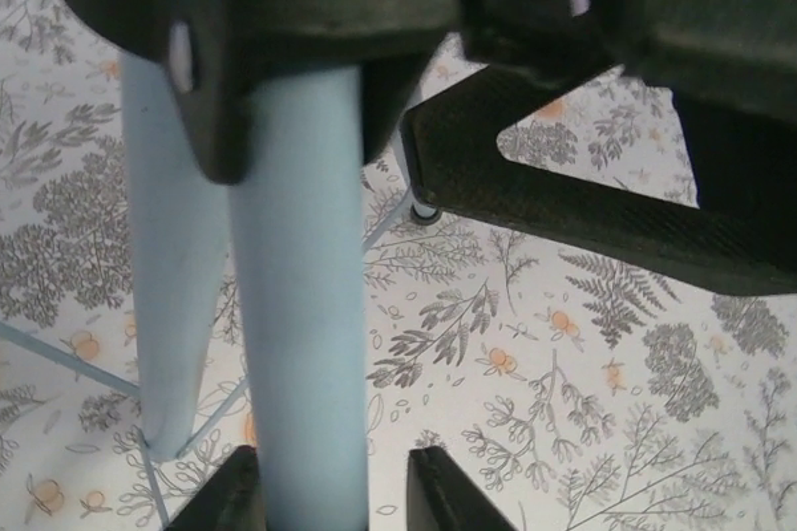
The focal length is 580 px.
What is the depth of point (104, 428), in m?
0.262
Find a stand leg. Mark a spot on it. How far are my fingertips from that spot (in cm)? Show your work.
Where the fingertips would meet: pixel (341, 477), depth ≈ 9.5 cm
Stand leg: pixel (294, 203), depth ≈ 6.0 cm
Ahead = object depth - fingertip depth = 6.0 - 9.5 = -3.5 cm
Right of the fingertips ≈ -0.6 cm
Down from the fingertips ≈ -4.1 cm
Total distance = √(ahead² + right² + down²) = √((-3.5)² + (-0.6)² + (-4.1)²) = 5.4 cm
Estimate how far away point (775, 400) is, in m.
0.378
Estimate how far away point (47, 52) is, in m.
0.367
